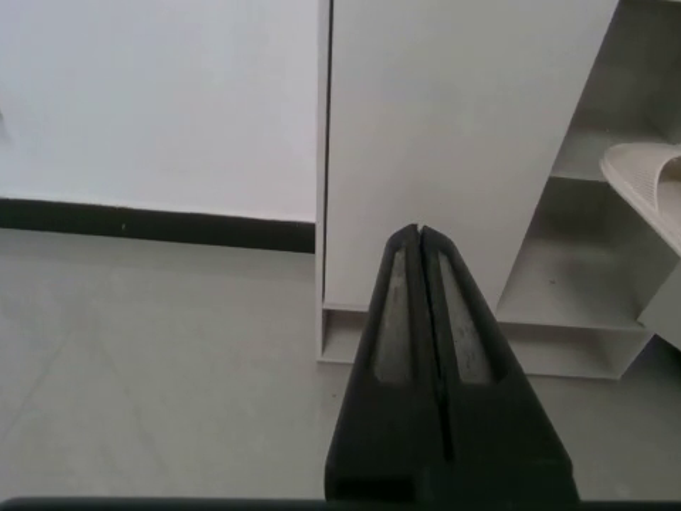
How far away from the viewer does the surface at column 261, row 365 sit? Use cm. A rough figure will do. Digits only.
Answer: 79
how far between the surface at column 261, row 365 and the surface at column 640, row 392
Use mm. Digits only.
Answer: 683
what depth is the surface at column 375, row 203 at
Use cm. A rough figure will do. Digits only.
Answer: 57
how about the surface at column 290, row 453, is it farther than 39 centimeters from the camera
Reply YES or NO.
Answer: YES
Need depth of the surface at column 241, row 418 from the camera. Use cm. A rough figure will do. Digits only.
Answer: 73
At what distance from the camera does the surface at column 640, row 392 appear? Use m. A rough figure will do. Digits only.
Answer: 0.79
